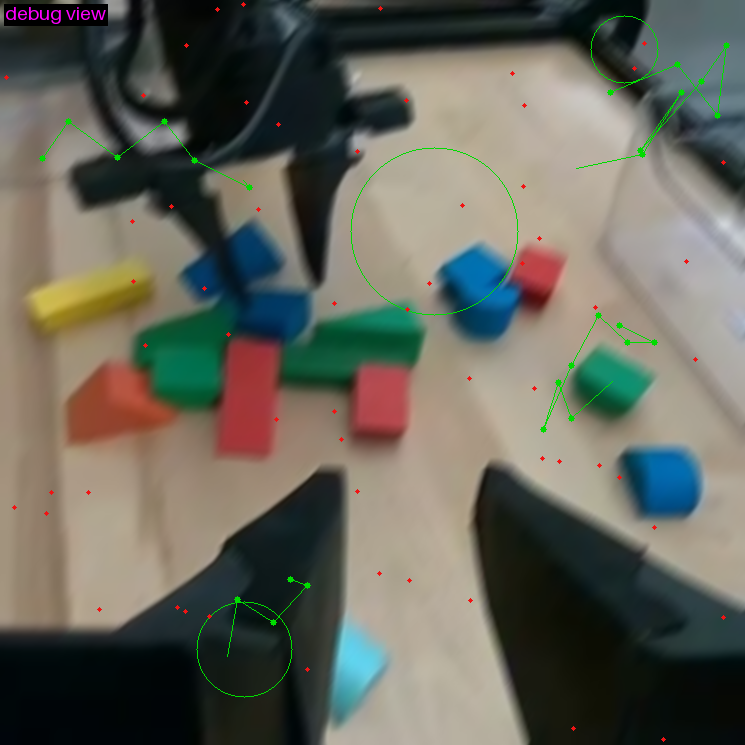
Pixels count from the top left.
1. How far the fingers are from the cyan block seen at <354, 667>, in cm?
20.4 cm
